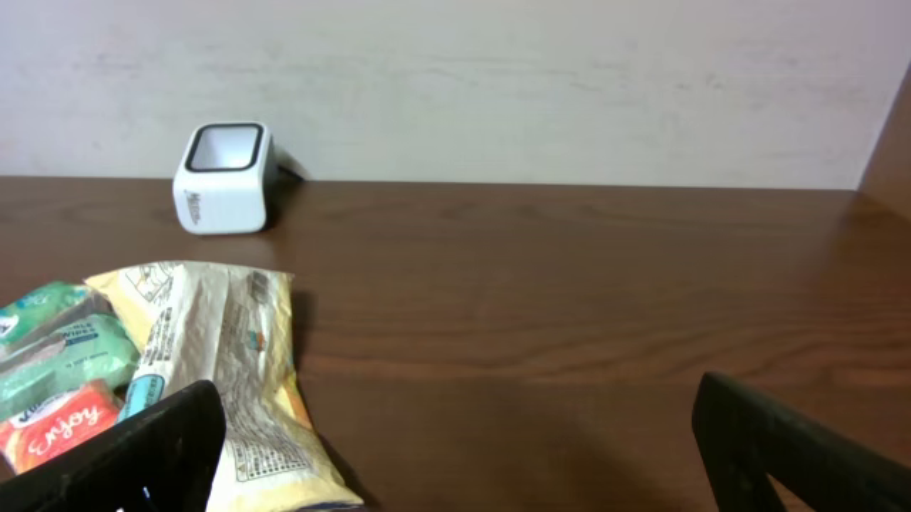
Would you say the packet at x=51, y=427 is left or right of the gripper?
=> left
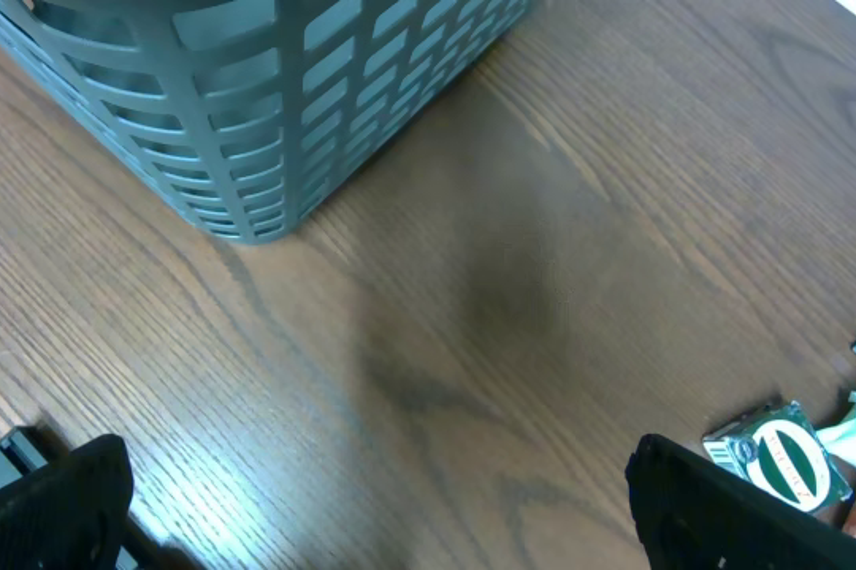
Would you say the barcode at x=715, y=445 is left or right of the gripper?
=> right
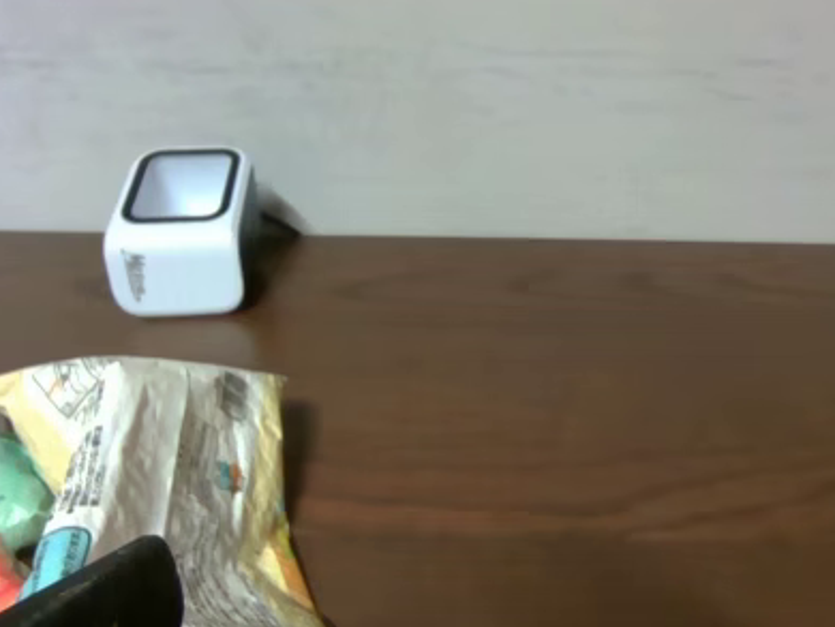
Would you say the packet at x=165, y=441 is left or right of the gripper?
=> left
